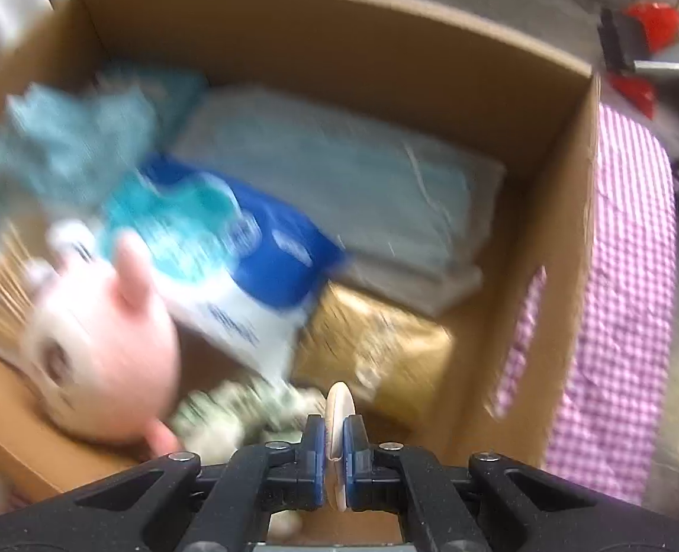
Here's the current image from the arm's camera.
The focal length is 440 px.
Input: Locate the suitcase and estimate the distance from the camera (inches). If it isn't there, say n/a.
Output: n/a
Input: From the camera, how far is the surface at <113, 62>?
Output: 12.5 inches
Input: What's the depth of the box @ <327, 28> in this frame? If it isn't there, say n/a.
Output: 9.2 inches
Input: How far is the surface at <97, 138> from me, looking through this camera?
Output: 9.9 inches
